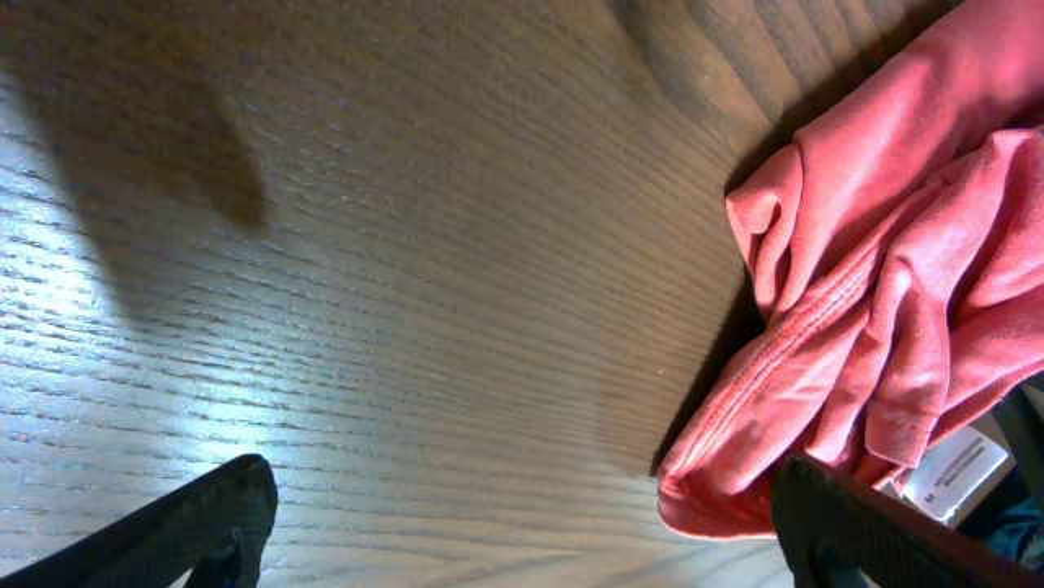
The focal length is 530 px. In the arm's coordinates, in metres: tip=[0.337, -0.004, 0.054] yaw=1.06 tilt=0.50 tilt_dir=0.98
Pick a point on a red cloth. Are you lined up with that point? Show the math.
Red cloth: at (886, 214)
Going straight down, the gripper lands at: (407, 314)
Offset right in the image ≈ 0.180 m
Offset up in the image ≈ 0.009 m
Image right, in the arm's axes = (cos(yaw), sin(yaw)) = (cos(1.06), sin(1.06)) = (0.489, 0.872)
Image up, in the arm's axes = (-sin(yaw), cos(yaw)) = (-0.872, 0.489)
Move = offset right × image right + offset up × image up = 0.180 × (0.489, 0.872) + 0.009 × (-0.872, 0.489) = (0.080, 0.161) m
New position = tip + move = (0.337, -0.004) + (0.080, 0.161) = (0.417, 0.157) m
Distance to move = √(0.080² + 0.161²) = 0.180 m
Lined up (within 0.02 m)? 0.180 ≥ 0.02, so no
